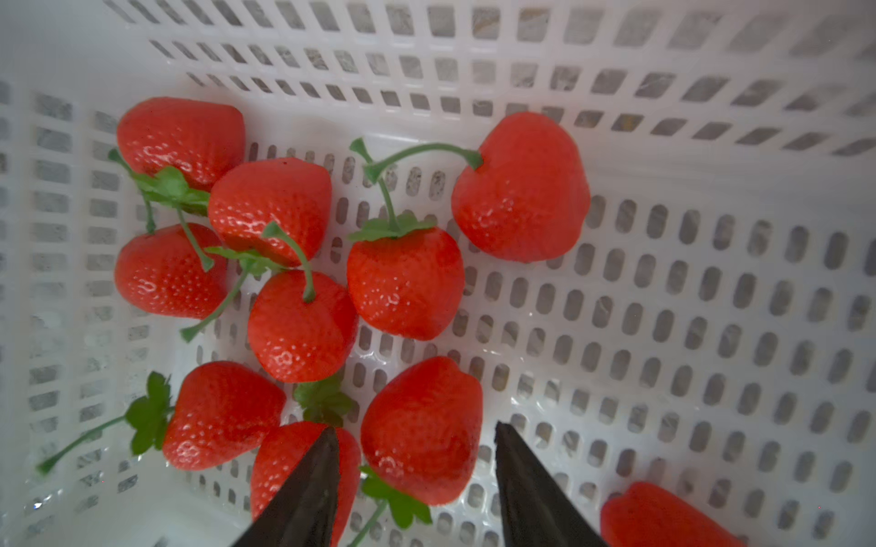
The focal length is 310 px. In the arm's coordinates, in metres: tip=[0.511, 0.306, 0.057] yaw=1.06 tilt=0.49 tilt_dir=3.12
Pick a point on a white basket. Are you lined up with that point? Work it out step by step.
White basket: pixel (670, 356)
Spot straight below the gripper: (422, 444)
Offset right in the picture: about 0.080 m
Offset up in the picture: about 0.022 m
Picture right, in the arm's axes = (cos(yaw), sin(yaw)) = (cos(1.06), sin(1.06)) = (0.489, 0.872)
Picture up, in the arm's axes = (-sin(yaw), cos(yaw)) = (-0.872, 0.489)
Move = offset right * picture right + offset up * picture up = 0.080 * (0.489, 0.872) + 0.022 * (-0.872, 0.489) = (0.020, 0.081) m
New position = tip + move = (0.511, 0.306) + (0.020, 0.081) = (0.531, 0.387) m
Distance to move = sqrt(0.020^2 + 0.081^2) = 0.083 m
Lined up (within 0.02 m)? 0.083 >= 0.02, so no
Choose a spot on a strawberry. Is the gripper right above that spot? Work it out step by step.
Strawberry: pixel (287, 443)
Spot straight below the gripper: (422, 444)
Offset right in the picture: about -0.049 m
Offset up in the picture: about -0.008 m
Picture right, in the arm's axes = (cos(yaw), sin(yaw)) = (cos(1.06), sin(1.06)) = (0.489, 0.872)
Picture up, in the arm's axes = (-sin(yaw), cos(yaw)) = (-0.872, 0.489)
Move = offset right * picture right + offset up * picture up = -0.049 * (0.489, 0.872) + (-0.008) * (-0.872, 0.489) = (-0.017, -0.047) m
New position = tip + move = (0.511, 0.306) + (-0.017, -0.047) = (0.494, 0.259) m
Distance to move = sqrt((-0.017)^2 + (-0.047)^2) = 0.050 m
Lined up (within 0.02 m)? 0.050 >= 0.02, so no
